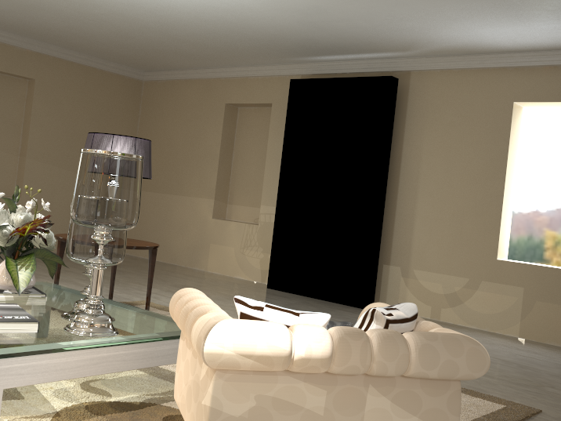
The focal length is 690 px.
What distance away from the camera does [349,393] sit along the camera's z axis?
1955mm

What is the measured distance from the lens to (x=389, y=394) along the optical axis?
1992 millimetres

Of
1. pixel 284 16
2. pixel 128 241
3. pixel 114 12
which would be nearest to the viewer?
pixel 128 241

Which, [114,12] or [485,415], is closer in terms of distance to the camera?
[485,415]

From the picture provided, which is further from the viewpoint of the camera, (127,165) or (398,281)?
(398,281)

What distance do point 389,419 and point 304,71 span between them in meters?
5.62

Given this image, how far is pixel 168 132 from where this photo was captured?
852 centimetres

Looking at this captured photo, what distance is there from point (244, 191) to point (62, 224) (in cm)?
219

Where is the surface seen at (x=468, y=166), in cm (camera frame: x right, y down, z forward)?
(165, -39, 611)

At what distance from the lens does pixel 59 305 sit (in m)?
3.88

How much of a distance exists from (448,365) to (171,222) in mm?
6647

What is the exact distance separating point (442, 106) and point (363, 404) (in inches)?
186

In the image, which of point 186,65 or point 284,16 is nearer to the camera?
point 284,16

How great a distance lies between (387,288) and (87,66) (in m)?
4.43

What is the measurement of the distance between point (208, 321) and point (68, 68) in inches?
268

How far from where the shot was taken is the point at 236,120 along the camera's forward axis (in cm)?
813

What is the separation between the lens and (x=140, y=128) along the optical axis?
8.84 meters

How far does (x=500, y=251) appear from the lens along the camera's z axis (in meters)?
5.95

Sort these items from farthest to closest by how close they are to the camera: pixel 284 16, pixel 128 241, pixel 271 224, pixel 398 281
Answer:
pixel 271 224
pixel 398 281
pixel 284 16
pixel 128 241

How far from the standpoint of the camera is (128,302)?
5154 millimetres

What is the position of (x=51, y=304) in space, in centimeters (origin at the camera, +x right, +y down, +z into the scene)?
(-131, 54, 393)

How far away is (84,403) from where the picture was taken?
271 cm

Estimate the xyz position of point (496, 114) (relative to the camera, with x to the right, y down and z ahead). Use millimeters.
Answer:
(1850, -828, 5982)
